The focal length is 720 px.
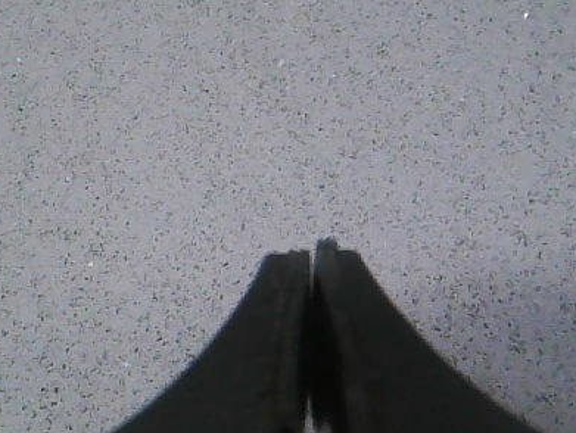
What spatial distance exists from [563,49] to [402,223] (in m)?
0.13

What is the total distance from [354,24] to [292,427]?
1.211ft

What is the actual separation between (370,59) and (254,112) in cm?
7.5

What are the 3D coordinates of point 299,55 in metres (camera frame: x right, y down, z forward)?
(0.007, -0.097, 0.428)

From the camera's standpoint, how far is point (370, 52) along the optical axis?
0.41 meters

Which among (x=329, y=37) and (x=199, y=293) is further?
(x=329, y=37)

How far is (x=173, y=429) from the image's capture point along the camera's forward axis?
0.241 feet

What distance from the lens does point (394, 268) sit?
1.195 ft

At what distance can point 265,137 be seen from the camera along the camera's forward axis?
16.28 inches

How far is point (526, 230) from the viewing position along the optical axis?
351mm

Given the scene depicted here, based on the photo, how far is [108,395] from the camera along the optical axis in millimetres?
385

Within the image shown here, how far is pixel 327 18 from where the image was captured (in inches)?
17.01

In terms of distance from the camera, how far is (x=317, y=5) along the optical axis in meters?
0.44

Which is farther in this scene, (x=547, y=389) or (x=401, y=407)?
(x=547, y=389)

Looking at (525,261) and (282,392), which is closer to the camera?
(282,392)

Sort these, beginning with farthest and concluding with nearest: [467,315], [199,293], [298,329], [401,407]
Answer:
[199,293]
[467,315]
[298,329]
[401,407]

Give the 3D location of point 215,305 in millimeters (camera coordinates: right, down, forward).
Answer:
(-37, 46, 385)

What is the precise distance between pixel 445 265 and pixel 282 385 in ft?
0.94

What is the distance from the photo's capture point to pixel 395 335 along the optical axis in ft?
0.30

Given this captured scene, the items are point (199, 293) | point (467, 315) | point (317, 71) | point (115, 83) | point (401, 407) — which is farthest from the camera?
point (115, 83)

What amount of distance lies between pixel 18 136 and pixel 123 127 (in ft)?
0.24

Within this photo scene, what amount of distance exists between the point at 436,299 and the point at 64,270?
20.9 cm

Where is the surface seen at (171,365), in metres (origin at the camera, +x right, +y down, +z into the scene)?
(-0.059, 0.075, 0.380)
